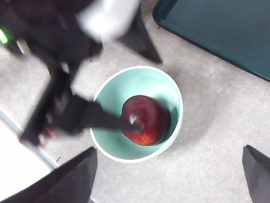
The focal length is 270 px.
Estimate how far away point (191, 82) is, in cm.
37.8
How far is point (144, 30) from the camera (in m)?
0.240
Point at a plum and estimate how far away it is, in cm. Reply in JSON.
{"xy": [147, 120], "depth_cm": 31.2}
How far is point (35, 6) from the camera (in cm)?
17.5
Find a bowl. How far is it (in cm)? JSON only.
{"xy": [114, 153], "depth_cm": 30.3}
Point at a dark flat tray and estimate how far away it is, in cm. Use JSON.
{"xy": [261, 13], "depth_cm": 38.0}
